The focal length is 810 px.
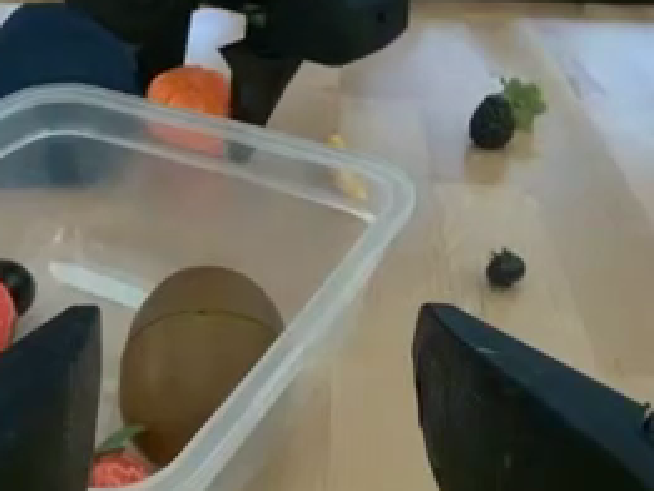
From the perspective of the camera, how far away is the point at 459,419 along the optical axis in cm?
9.4

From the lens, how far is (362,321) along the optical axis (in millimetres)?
320

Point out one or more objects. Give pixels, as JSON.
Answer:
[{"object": "small dark berry", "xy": [8, 279]}]

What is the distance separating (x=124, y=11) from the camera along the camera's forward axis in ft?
1.058

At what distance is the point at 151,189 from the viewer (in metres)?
0.329

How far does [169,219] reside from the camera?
33.4 cm

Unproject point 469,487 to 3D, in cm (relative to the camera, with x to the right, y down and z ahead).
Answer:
(1.5, 2.6, 9.2)

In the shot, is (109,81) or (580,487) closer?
(580,487)

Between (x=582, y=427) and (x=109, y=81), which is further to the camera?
(x=109, y=81)

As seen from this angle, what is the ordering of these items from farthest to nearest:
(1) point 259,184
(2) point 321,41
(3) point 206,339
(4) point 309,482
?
(2) point 321,41 > (1) point 259,184 > (4) point 309,482 > (3) point 206,339

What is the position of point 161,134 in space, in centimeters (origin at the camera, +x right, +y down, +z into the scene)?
(-6.4, -4.3, 30.8)

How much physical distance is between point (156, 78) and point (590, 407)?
0.361 metres

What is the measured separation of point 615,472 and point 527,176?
1.209 ft

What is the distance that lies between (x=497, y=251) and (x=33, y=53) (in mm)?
306

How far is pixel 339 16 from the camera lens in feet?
1.081

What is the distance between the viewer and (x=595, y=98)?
1.666 ft

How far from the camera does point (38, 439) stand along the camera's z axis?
0.228ft

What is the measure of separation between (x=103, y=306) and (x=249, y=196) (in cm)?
7.2
